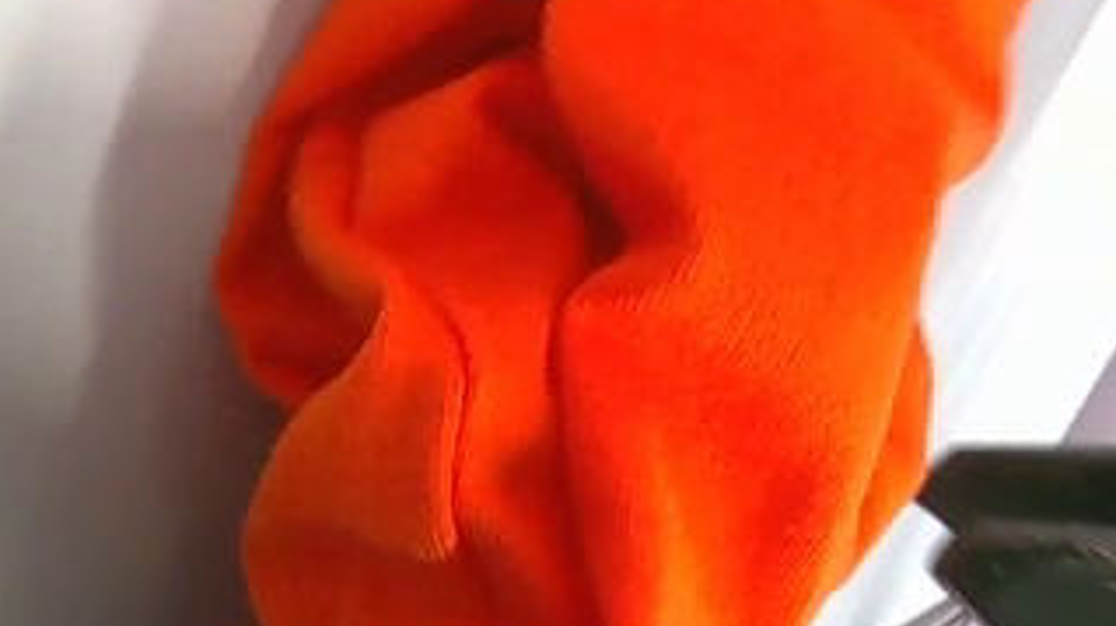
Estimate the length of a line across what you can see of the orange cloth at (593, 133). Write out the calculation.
True span ≈ 5.5 cm
Edge pixels: (315, 29), (928, 259)
Span in the image = √((928 − 315)² + (259 − 29)²) = 655 px
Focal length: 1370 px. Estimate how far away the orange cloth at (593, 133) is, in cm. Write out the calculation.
Depth = focal length × true span ÷ span in the image = 1370 × 5.5 ÷ 655 = 11.5 cm
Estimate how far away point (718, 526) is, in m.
0.118
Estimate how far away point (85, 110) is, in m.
0.100
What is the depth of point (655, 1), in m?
0.110
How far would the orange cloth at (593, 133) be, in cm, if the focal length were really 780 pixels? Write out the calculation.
Depth = focal length × true span ÷ span in the image = 780 × 5.5 ÷ 655 = 6.5 cm
